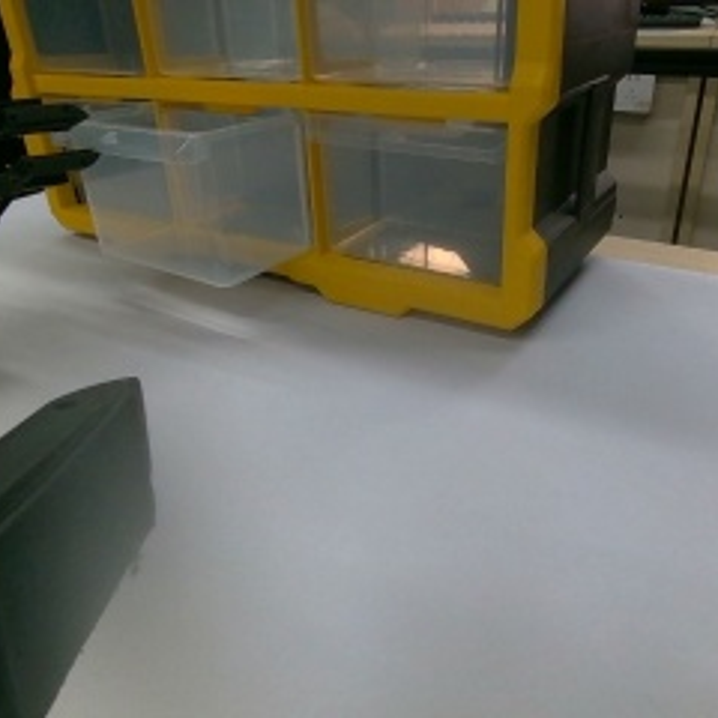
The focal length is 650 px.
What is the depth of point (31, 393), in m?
0.310
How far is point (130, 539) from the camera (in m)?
0.087
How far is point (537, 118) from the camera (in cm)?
28.3
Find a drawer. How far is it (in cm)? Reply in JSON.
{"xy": [198, 192], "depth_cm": 30.8}
